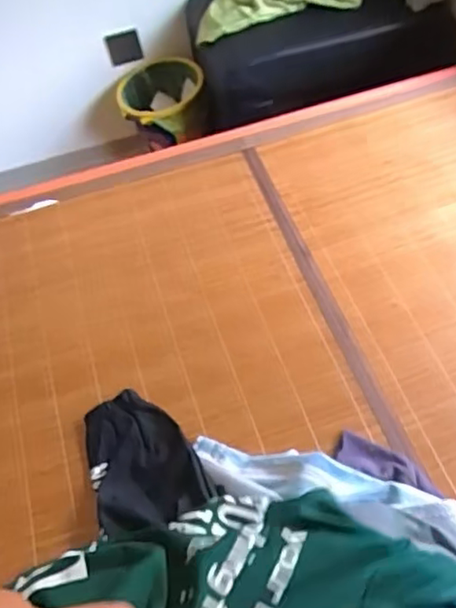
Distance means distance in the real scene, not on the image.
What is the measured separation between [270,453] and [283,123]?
0.745 metres

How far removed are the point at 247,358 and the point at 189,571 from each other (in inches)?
14.25

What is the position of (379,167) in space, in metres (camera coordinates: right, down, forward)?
(0.280, -0.251, 1.115)

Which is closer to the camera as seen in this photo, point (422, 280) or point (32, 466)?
point (32, 466)

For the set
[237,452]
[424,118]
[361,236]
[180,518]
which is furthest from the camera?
[424,118]

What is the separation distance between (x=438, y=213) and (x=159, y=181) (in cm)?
50.3

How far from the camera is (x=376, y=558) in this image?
1.820 ft

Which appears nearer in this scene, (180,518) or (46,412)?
(180,518)

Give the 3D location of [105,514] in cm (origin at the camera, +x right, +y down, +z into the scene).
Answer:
(-14.4, 25.0, 73.5)

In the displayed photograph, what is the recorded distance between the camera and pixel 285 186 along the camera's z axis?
1105mm

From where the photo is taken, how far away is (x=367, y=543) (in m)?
0.566

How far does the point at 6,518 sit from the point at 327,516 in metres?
0.441

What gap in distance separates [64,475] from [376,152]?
2.563ft

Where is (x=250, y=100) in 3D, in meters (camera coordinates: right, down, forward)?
(0.059, -0.507, 1.525)

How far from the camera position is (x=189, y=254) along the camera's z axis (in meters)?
1.019

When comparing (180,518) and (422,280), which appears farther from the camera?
(422,280)

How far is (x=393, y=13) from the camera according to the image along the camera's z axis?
155.1 cm

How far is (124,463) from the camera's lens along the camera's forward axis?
2.598 feet

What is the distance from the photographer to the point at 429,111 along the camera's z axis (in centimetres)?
122.1

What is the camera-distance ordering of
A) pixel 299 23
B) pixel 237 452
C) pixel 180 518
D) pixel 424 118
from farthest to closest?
pixel 299 23 > pixel 424 118 > pixel 237 452 > pixel 180 518

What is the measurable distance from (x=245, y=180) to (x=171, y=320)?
1.105ft

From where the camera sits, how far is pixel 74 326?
0.937m

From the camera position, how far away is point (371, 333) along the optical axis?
0.900 meters
